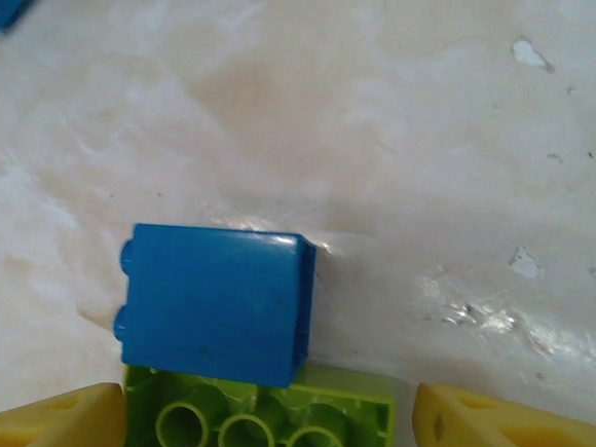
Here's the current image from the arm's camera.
**Question:** To point directly at the long lime green lego near [211, 436], which way does the arm need to shift in the wrist camera view, upward or downward?
**Answer:** down

**Question:** Need to align with the blue lego near [218, 307]: what's my horizontal and vertical correction? Use centimeters. Just the number. Positive means right and down.
**Answer:** -1.1, -2.4

**Question:** Could you work out how far sideways the hand needs to shift to line up with the long lime green lego near [211, 436]? Use centimeters. Just the number. Count right as positive.
**Answer:** -1.4

